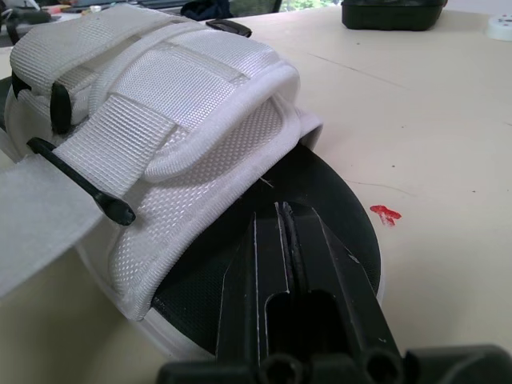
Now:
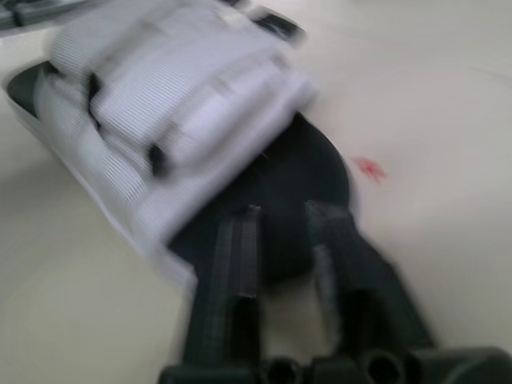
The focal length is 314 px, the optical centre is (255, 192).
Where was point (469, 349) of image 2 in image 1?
on the gripper
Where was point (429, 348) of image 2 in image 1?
on the gripper
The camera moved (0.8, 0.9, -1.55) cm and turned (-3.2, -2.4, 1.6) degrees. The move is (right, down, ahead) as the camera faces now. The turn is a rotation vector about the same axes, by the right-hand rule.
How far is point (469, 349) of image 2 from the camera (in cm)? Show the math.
In image 1: it moves with the camera, so can't triangulate
Depth: about 5.3 cm
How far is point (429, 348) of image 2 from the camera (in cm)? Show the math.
In image 1: it moves with the camera, so can't triangulate
Depth: about 5.7 cm
